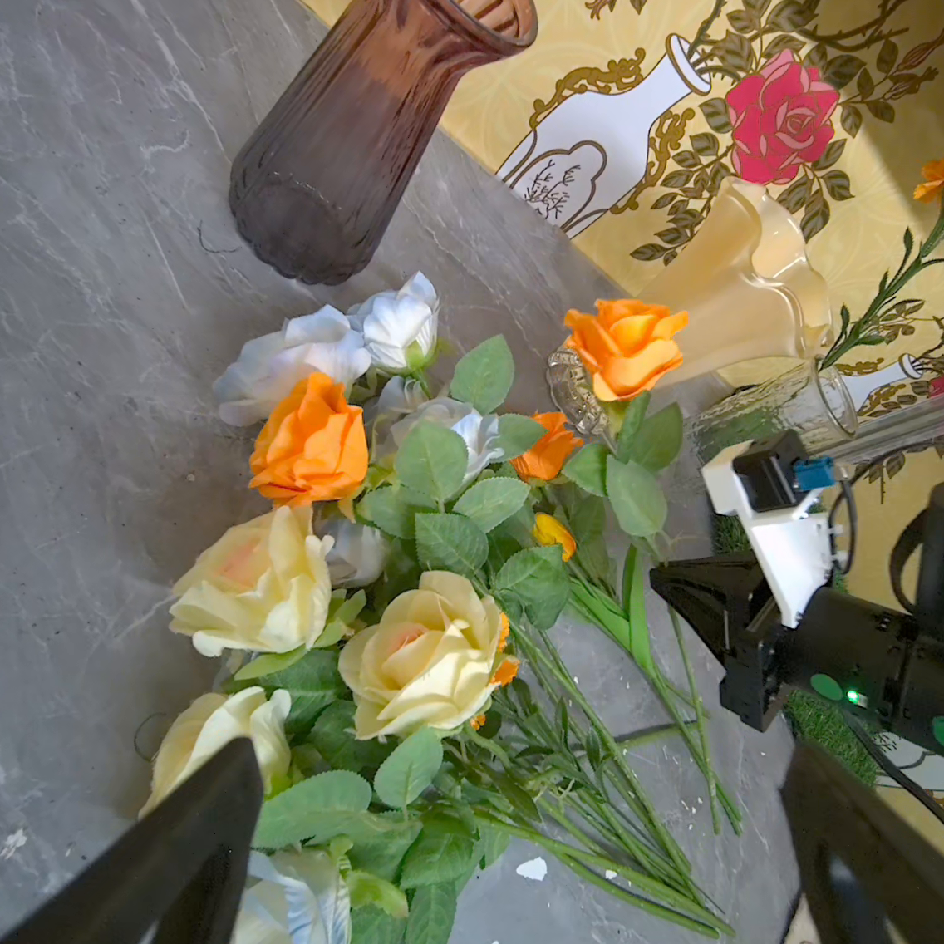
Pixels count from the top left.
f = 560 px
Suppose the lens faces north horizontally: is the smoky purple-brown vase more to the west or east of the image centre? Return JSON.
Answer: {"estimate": "west"}
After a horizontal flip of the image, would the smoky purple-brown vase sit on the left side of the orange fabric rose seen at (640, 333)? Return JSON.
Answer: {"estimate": "no"}
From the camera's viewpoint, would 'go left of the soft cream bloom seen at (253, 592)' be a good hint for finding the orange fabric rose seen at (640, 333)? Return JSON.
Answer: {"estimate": "no"}
